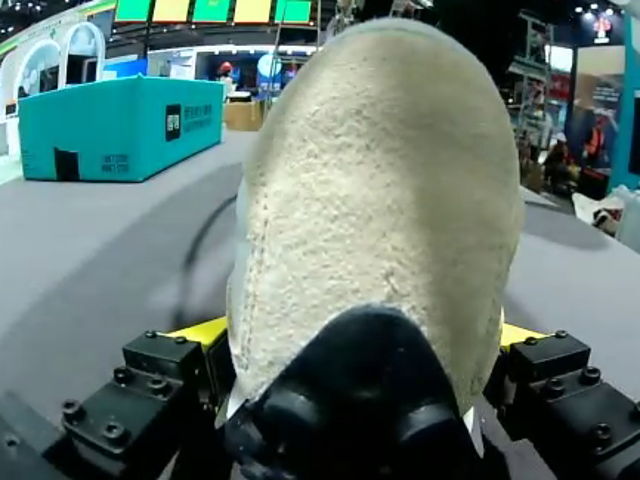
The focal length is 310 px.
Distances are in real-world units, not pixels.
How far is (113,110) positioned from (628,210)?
4.587 feet

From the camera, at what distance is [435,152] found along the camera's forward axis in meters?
0.053

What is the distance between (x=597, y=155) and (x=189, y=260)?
3924mm

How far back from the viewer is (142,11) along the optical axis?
12.676 feet

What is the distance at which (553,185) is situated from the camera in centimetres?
310.8

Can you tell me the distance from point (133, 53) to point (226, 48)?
2135mm

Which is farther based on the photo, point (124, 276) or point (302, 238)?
point (124, 276)

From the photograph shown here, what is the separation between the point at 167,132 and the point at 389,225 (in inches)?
18.62

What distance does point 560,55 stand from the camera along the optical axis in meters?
2.444

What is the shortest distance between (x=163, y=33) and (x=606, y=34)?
677.1 cm

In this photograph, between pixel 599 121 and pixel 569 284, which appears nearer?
pixel 569 284

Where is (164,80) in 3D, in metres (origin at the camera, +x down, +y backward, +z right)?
(-0.222, -0.376, -0.238)

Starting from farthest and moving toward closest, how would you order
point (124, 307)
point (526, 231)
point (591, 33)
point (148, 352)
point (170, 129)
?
point (591, 33)
point (170, 129)
point (526, 231)
point (124, 307)
point (148, 352)

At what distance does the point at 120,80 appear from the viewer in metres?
0.307

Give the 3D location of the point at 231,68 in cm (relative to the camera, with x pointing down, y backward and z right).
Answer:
(-259.6, -422.0, -147.7)

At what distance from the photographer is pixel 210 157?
536mm

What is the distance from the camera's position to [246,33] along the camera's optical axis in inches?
168.25

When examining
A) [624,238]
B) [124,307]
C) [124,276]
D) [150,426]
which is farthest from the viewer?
[624,238]

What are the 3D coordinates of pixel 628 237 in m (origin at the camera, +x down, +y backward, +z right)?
(0.029, -0.690, 1.061)

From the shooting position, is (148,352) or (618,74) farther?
(618,74)

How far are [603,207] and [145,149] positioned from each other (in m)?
2.515

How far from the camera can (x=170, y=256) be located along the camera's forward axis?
0.214 metres

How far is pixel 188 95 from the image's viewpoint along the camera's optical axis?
467mm
